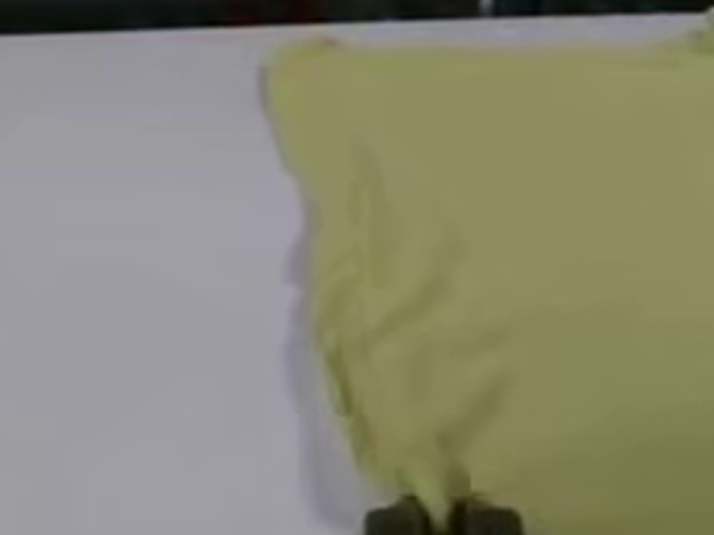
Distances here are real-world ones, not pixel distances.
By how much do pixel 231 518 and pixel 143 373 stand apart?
74 millimetres

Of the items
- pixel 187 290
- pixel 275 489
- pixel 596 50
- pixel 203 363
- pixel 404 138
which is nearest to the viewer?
pixel 275 489

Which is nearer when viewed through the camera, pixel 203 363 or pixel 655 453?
pixel 655 453

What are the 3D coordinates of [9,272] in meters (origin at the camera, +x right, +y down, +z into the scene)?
(-0.139, 0.003, 0.347)

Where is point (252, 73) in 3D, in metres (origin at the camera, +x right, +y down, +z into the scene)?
(-0.063, -0.116, 0.528)

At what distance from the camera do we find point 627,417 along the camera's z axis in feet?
0.894

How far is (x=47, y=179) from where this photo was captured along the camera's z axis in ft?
1.357

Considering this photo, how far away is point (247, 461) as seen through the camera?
25.9 cm

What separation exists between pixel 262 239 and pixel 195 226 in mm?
32

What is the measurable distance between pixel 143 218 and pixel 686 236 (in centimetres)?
23.9

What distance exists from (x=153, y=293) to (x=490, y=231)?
144mm

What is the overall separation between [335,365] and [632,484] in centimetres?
10.5

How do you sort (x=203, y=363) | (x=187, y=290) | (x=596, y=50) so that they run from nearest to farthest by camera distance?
(x=203, y=363) < (x=187, y=290) < (x=596, y=50)

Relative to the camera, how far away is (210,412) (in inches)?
10.96

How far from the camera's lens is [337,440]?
0.267m

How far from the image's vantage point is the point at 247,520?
9.44 inches

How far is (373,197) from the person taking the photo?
39.5cm

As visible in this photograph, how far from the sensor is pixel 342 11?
4.141 ft

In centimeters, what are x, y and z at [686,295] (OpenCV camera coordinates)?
(13.0, 1.1, 33.0)

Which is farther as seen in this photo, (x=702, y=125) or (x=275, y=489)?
(x=702, y=125)

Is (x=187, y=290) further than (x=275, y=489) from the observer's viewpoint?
Yes

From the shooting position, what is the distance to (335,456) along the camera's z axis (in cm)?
26.2

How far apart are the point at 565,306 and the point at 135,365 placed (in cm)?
15.9
